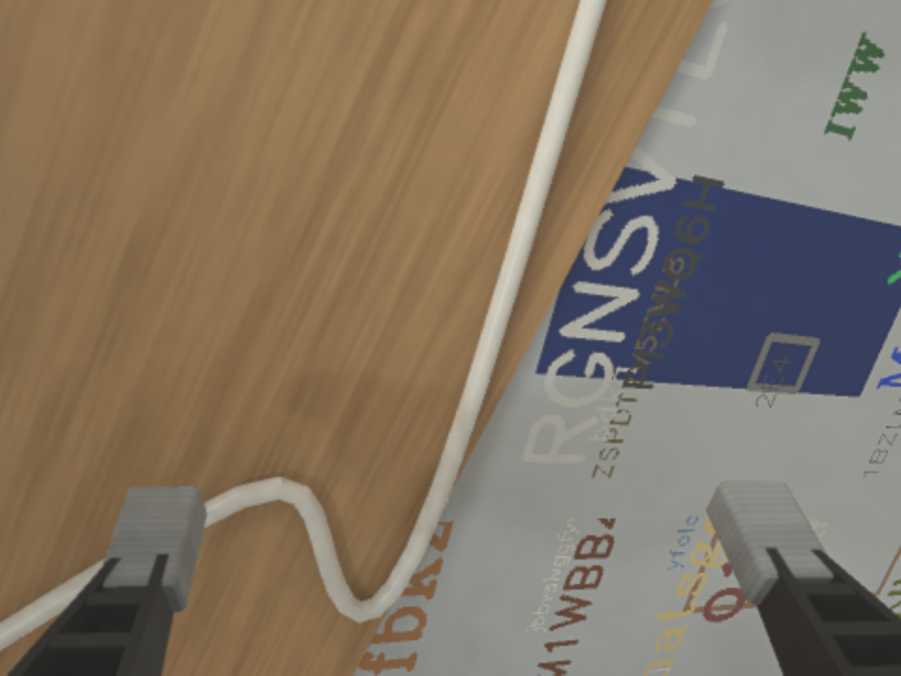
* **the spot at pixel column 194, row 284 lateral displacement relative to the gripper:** Left: 1.8 inches.
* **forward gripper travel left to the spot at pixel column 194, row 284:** 1.4 inches.
